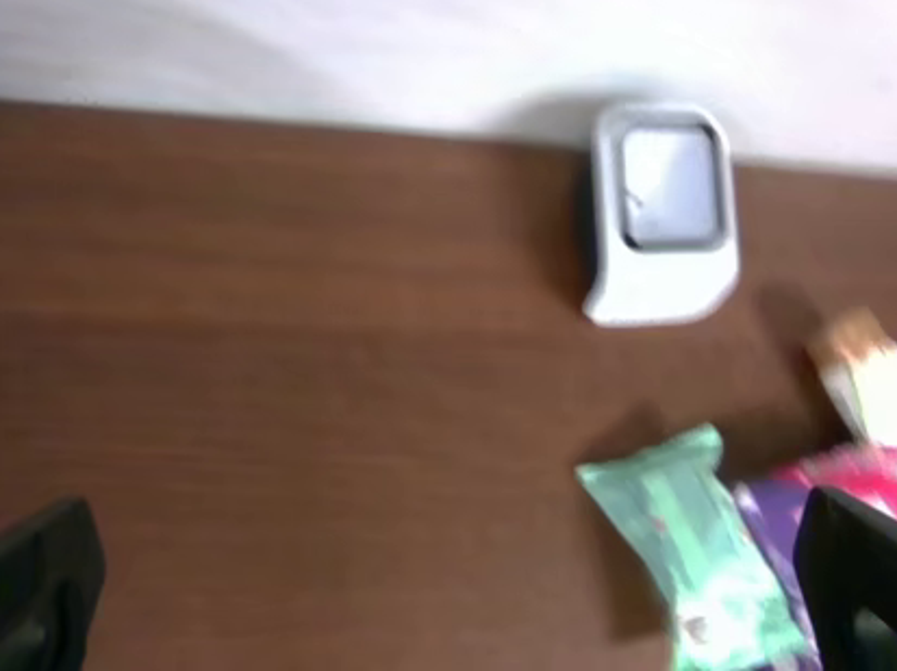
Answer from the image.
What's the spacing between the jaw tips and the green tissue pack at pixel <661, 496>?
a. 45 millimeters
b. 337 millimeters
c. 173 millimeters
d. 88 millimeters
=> b
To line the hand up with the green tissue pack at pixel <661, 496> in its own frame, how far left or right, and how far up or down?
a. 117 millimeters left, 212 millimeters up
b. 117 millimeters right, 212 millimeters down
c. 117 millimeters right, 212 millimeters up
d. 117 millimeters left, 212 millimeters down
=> b
